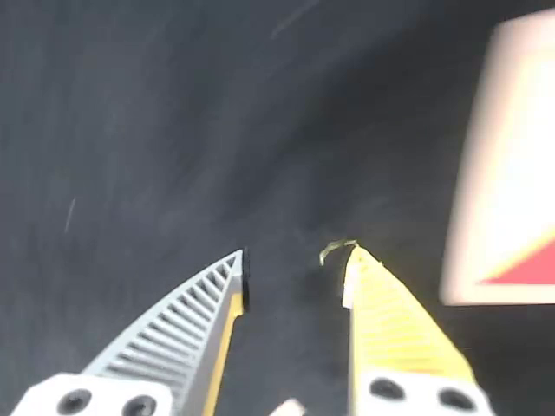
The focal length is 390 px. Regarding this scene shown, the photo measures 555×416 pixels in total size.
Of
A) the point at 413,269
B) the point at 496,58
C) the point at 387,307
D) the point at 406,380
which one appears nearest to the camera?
the point at 406,380

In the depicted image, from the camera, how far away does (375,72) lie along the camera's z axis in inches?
6.21

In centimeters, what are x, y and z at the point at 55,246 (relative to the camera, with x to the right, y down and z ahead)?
(-10.8, 1.8, 19.2)

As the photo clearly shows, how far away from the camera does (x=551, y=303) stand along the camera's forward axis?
189 mm

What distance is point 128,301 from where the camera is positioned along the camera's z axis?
0.201 meters

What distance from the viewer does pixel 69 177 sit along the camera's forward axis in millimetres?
179

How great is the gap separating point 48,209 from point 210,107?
9.3 cm

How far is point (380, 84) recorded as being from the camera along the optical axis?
0.523ft

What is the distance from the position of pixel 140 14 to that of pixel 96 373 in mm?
132

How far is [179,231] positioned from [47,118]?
2.95 inches

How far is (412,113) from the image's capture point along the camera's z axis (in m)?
0.163

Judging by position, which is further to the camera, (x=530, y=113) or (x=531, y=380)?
(x=531, y=380)

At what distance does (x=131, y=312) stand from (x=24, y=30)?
0.136 metres

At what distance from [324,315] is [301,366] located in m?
0.034

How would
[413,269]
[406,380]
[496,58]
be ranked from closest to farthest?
[406,380] → [496,58] → [413,269]

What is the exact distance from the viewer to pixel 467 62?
0.156m

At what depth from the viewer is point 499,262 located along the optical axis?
0.599ft

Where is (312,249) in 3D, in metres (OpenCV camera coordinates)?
(0.017, 0.019, 0.186)

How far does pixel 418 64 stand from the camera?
15.6cm

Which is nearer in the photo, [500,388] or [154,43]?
[154,43]

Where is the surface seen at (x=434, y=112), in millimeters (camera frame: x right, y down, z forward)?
(65, -40, 162)

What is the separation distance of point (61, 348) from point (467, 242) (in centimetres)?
21.6

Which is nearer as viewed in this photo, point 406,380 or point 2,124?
point 406,380
